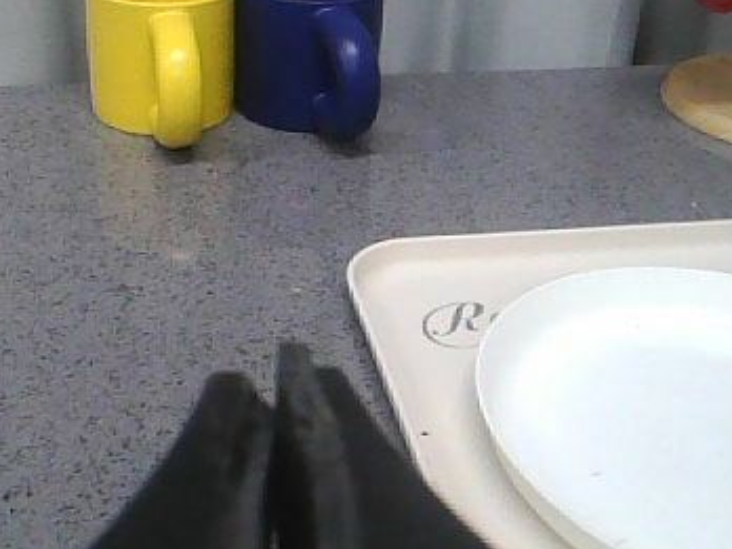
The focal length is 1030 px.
**Would you say point (x=436, y=310) lies more than 95 centimetres from where the camera is? (Y/N)**
N.

**Give the depth of point (x=339, y=5) relative to the camera. Give it in centimetres.**
~56.8 centimetres.

**Find the depth of point (x=158, y=360). Give it in centimetres.**
~41.3 centimetres.

**distance from camera to point (x=638, y=287) (centimetres)?**
~45.6 centimetres.

**Would point (x=47, y=171) be more than 87 centimetres from the camera in this shot? (Y/N)**
N.

**What distance is point (x=470, y=348) from the camera at (centimetres)?**
~43.5 centimetres.

**What's the depth to point (x=653, y=150) (centimetres)?**
~61.6 centimetres.

